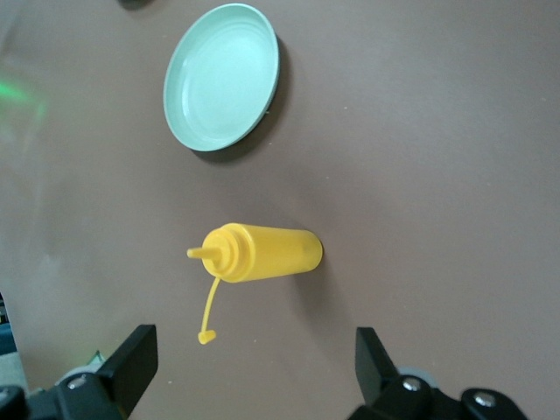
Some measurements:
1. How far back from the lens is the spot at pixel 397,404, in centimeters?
Roughly 9.4 cm from the viewpoint.
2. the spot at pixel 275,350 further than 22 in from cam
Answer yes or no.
no
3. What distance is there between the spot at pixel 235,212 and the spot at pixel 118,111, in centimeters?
Somewhere around 33.2 cm.
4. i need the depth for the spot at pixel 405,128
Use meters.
Its depth is about 0.341 m.
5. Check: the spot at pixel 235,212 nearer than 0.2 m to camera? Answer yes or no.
no
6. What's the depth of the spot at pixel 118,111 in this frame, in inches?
I'd estimate 23.7 in.
